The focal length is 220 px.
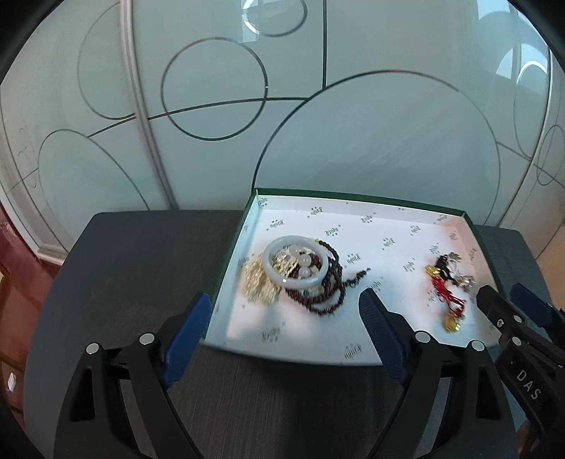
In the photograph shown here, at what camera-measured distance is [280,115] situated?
24.6cm

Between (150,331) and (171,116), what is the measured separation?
0.28 meters

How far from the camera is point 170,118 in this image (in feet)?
0.80

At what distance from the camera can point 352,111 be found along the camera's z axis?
23.2 centimetres

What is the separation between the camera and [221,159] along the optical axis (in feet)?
0.97

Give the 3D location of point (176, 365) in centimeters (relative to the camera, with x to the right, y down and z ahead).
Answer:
(-4.1, 5.0, 6.5)

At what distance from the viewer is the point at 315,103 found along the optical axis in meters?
0.23

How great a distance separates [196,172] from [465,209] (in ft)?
1.64

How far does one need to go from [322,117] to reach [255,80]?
0.10m

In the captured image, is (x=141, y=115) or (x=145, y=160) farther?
(x=145, y=160)

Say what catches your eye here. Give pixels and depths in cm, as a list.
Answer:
- shallow box (456, 215): 26.0 cm
- dark grey table (141, 254): 25.4 cm

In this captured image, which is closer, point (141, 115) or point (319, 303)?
point (319, 303)

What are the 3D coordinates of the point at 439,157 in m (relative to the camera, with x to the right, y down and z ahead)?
(0.239, -0.121, 0.254)

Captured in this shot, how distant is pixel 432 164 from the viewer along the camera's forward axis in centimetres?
26.4

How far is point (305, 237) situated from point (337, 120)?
15.7 centimetres

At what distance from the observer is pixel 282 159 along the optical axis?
292 millimetres

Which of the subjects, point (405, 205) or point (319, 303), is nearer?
point (319, 303)

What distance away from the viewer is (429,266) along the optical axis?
8.89 inches
